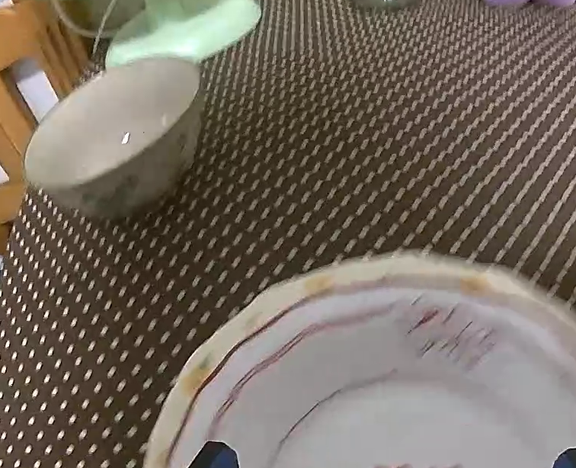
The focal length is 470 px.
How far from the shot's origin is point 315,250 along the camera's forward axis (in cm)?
26.4

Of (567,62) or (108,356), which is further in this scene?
(567,62)

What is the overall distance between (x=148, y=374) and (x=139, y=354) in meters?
0.01

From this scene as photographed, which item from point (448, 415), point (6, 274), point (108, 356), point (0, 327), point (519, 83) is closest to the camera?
point (448, 415)

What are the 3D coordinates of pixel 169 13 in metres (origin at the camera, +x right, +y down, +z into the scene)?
(-0.135, -0.235, 0.450)

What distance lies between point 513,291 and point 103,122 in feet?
0.94

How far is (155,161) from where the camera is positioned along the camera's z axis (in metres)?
0.25

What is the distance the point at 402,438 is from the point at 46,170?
0.26m

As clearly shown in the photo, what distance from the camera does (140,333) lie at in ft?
0.83

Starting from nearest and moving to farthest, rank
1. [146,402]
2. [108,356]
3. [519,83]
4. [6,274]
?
[146,402] < [108,356] < [6,274] < [519,83]

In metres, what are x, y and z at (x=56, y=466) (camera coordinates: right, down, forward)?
(-0.135, 0.116, 0.213)

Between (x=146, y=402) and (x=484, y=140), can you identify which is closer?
(x=146, y=402)

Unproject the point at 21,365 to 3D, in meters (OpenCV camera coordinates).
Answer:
(-0.174, 0.072, 0.256)

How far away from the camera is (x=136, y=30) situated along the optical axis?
468 millimetres

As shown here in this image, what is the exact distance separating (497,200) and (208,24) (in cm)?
34.4

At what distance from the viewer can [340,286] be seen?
0.638 feet

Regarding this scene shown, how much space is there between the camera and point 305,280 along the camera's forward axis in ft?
0.67

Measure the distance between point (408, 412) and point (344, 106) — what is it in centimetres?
24.3

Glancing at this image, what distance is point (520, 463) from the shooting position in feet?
0.48

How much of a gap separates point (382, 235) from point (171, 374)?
0.14 meters

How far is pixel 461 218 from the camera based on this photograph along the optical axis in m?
0.26

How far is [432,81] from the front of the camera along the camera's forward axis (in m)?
0.35

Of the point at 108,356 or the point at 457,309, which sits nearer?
the point at 457,309
